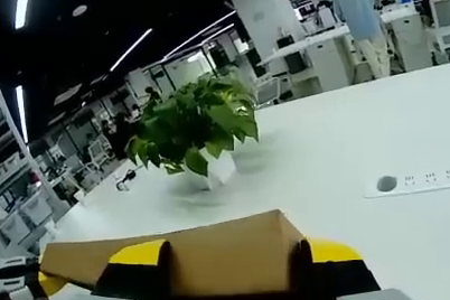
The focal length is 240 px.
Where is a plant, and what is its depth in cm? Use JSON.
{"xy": [208, 114], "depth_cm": 53.1}
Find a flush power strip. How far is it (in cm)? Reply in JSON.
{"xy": [387, 185], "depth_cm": 35.1}
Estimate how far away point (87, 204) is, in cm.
116.9
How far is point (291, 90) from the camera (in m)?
4.174
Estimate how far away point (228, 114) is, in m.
0.554
